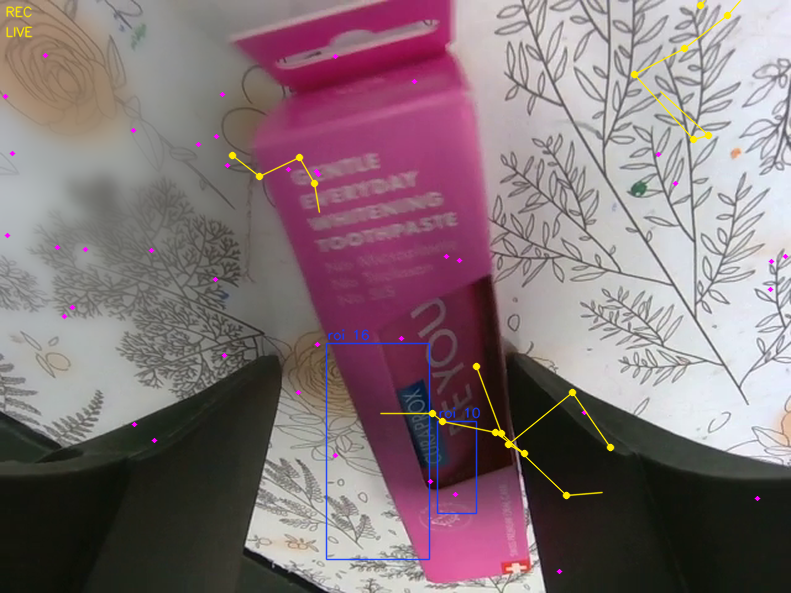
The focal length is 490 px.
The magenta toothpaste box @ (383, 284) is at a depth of 93 millimeters.
